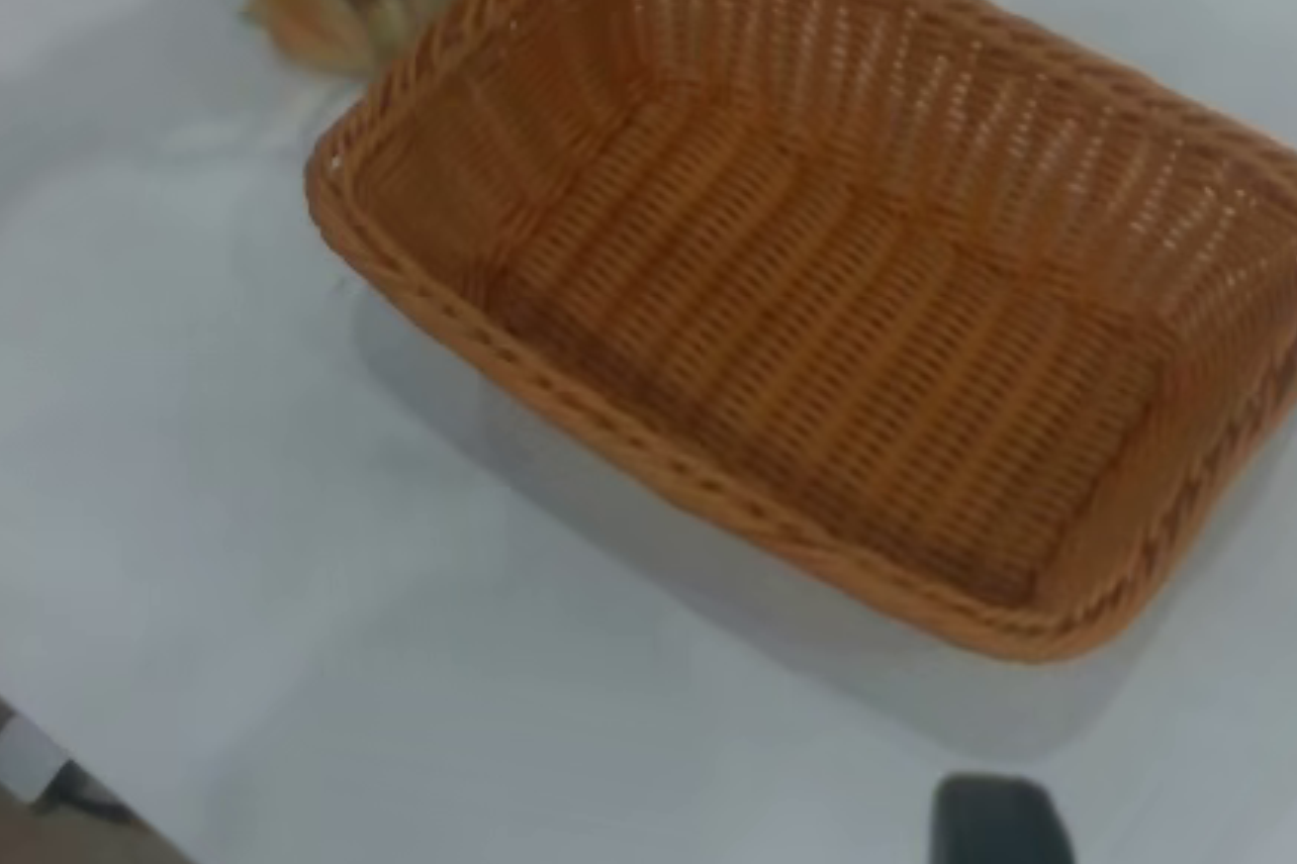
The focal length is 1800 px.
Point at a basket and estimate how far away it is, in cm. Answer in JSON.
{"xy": [909, 289], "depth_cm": 63.6}
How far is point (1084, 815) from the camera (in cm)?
56.1
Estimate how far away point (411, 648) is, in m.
0.591
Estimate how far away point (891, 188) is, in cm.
65.3
